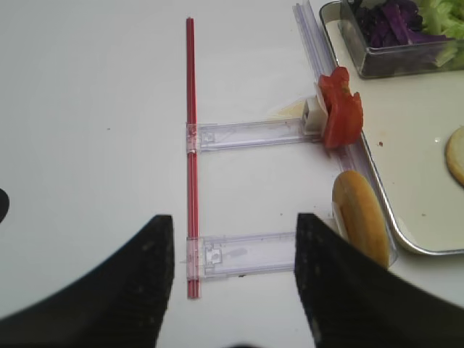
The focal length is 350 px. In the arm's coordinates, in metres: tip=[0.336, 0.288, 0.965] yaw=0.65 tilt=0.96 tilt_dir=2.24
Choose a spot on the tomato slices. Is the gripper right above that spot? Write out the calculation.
Tomato slices: pixel (339, 109)
Where the gripper would land: (243, 330)
Error right in the image ≈ 0.101 m
Error up in the image ≈ 0.186 m
Image right, in the arm's axes = (cos(yaw), sin(yaw)) = (cos(0.65), sin(0.65)) = (0.796, 0.605)
Image up, in the arm's axes = (-sin(yaw), cos(yaw)) = (-0.605, 0.796)
Move = error right · image right + error up · image up = 0.101 · (0.796, 0.605) + 0.186 · (-0.605, 0.796) = (-0.032, 0.209) m
Target = tip + move = (0.336, 0.288) + (-0.032, 0.209) = (0.304, 0.497) m
Length of the move = √((-0.032)² + 0.209²) = 0.211 m
Lined up (within 0.02 m)? 0.211 ≥ 0.02, so no
